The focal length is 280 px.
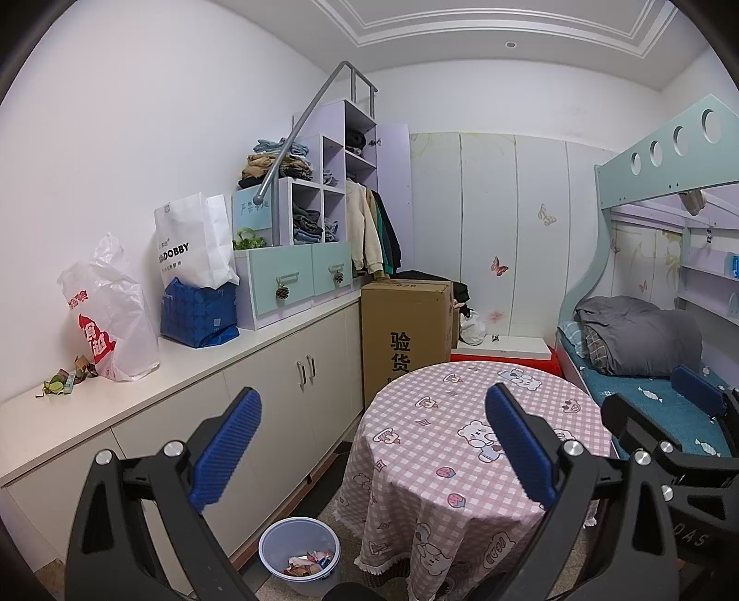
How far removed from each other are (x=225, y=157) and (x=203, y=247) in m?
0.663

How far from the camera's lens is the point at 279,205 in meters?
1.101

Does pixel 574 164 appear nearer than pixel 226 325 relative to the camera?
No

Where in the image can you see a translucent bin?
(300, 555)

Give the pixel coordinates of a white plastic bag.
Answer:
(111, 315)

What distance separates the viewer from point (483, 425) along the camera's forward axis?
20.97 inches

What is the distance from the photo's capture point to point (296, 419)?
1.067 m

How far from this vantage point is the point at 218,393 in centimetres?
70.5

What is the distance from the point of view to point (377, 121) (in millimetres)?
1911

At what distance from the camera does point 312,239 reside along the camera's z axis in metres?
1.274

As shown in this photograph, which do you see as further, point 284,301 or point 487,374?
point 284,301

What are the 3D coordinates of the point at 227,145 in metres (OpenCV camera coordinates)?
(-0.719, -0.813, 1.114)

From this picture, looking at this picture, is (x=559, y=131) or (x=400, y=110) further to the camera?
(x=400, y=110)

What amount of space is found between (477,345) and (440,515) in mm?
1549

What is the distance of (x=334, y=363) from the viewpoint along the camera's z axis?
52.28 inches

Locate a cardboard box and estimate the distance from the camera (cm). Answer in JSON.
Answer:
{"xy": [407, 333], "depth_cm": 144.5}

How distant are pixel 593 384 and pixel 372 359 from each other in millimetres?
1210

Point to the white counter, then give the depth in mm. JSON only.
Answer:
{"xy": [194, 365], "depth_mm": 686}

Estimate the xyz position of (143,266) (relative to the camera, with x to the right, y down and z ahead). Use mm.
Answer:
(-887, -162, 834)

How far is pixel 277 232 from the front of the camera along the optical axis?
1098 mm

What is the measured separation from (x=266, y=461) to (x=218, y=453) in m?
1.011
